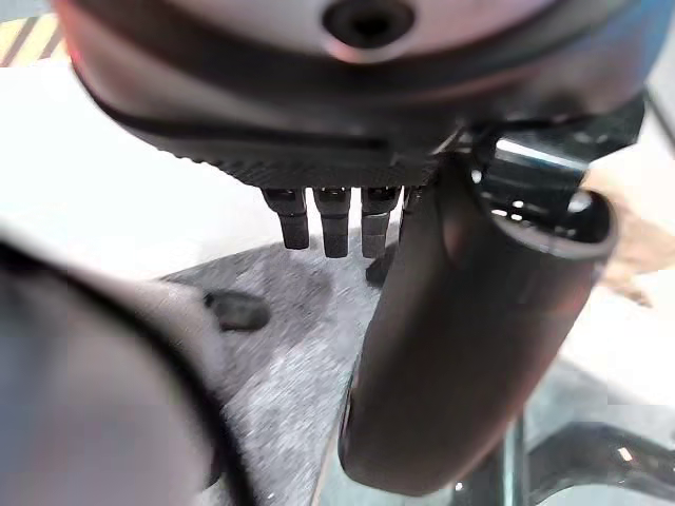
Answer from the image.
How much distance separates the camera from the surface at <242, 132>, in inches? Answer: 2.3
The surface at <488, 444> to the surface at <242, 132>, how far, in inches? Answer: 3.6
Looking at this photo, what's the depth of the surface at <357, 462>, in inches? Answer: 4.0
